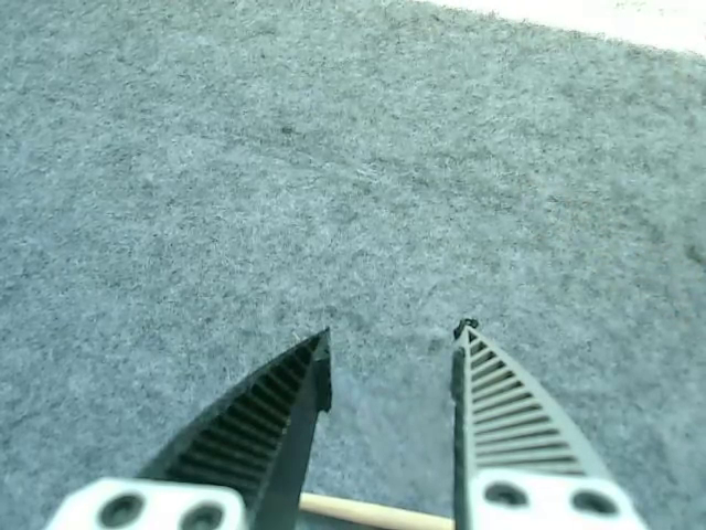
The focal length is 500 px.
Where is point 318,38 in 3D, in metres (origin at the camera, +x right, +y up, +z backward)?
(-0.016, 0.108, -0.239)

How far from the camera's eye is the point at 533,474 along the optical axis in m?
0.08

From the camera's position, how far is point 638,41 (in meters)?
0.22

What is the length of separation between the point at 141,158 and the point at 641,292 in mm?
204

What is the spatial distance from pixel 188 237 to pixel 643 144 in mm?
184

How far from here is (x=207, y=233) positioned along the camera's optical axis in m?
0.20

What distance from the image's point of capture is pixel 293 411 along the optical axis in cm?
10.3

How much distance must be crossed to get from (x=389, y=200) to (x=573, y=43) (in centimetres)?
11.4

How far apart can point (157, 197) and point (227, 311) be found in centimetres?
6.3

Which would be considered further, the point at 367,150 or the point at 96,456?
the point at 367,150

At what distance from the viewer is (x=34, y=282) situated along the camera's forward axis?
19.7 cm

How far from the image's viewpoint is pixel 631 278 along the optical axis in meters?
0.17

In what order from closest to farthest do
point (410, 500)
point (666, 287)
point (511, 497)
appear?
point (511, 497) → point (410, 500) → point (666, 287)

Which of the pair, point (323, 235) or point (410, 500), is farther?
point (323, 235)

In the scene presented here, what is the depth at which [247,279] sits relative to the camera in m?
0.19

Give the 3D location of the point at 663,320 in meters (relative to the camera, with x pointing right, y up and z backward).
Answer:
(0.104, -0.019, -0.167)

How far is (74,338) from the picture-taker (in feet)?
0.61
